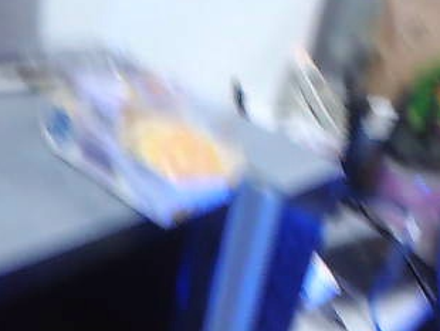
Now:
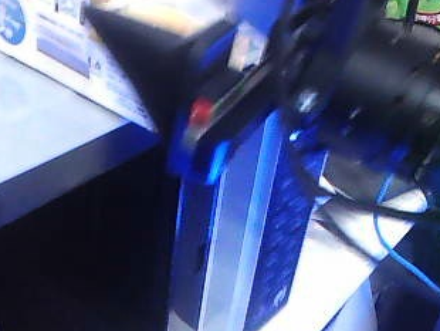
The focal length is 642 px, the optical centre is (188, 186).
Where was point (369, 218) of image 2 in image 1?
[369, 314]
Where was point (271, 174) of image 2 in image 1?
[265, 267]
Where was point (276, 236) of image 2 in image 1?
[269, 322]
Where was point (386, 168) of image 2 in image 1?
moved
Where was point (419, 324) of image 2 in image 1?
out of view
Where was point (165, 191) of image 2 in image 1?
[173, 273]
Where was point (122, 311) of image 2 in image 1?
out of view
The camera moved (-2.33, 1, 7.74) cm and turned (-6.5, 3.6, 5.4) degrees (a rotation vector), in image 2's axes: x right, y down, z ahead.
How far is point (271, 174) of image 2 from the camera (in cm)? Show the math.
Match in image 1: (265, 267)
Lens distortion: small
With the camera's turn undone = (265, 267) rotated by (6.5, -3.6, -5.4) degrees = (228, 188)
Shift in x = 228 - 271 = -43 px
Pixels from centre = 228 - 188 = 40 px
Depth = (focal length * move right - pixels from centre * move ahead) / shift = (642 * (-2.33) - 40 * 7.74) / (-43) = (-1495.86 - 309.6) / (-43) = -1805.46 / (-43) = 42.0 cm
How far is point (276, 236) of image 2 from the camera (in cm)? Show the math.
Match in image 1: (269, 322)
Lens distortion: small
With the camera's turn undone = (269, 322) rotated by (6.5, -3.6, -5.4) degrees = (236, 241)
Shift in x = 236 - 276 = -40 px
Pixels from centre = 236 - 188 = 48 px
Depth = (focal length * move right - pixels from centre * move ahead) / shift = (642 * (-2.33) - 48 * 7.74) / (-40) = (-1495.86 - 371.52) / (-40) = -1867.38 / (-40) = 46.7 cm
